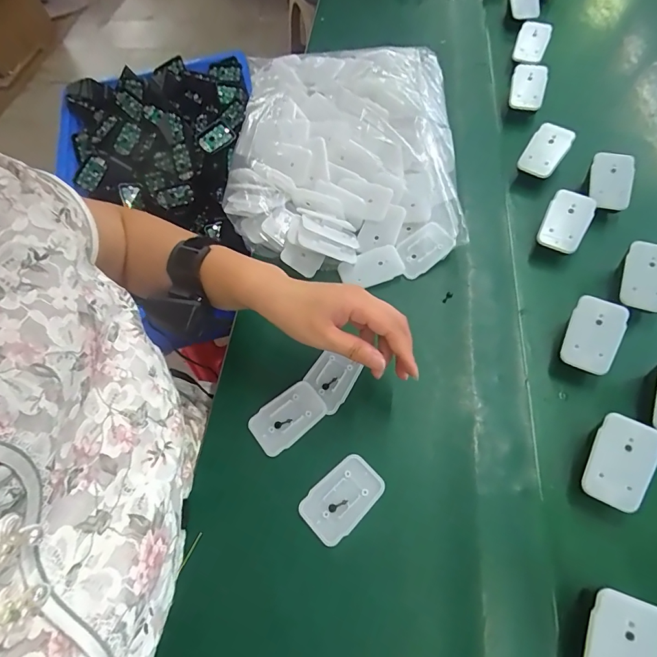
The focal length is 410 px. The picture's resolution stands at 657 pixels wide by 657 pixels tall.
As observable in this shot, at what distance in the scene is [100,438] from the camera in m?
0.227

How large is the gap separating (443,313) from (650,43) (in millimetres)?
760

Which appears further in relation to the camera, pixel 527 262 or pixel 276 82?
pixel 276 82

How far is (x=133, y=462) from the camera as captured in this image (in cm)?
23.7

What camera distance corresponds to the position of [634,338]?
0.415 metres

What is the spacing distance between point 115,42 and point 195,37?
0.366 metres

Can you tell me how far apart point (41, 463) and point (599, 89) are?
104.3 cm

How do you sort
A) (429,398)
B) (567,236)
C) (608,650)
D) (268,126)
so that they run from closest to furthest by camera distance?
(608,650), (429,398), (567,236), (268,126)

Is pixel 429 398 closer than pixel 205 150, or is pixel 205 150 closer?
pixel 429 398

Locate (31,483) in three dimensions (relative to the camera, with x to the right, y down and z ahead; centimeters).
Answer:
(-12.9, 6.7, 17.7)

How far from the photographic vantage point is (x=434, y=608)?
315 millimetres

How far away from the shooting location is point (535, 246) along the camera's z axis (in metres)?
0.466

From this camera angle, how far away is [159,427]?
26.0 centimetres

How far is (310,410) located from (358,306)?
12.1cm

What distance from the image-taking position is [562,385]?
0.391m

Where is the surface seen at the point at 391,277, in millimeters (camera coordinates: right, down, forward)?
(69, -55, 444)

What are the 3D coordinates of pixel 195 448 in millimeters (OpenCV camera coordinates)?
(-123, 110, 377)

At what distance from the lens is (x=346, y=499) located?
0.348 metres

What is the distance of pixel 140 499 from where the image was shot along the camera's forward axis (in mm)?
230

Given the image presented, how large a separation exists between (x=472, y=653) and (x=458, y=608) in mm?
28

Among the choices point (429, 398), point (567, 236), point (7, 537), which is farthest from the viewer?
point (567, 236)

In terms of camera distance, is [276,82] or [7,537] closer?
[7,537]

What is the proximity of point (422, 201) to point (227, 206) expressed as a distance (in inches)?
8.93
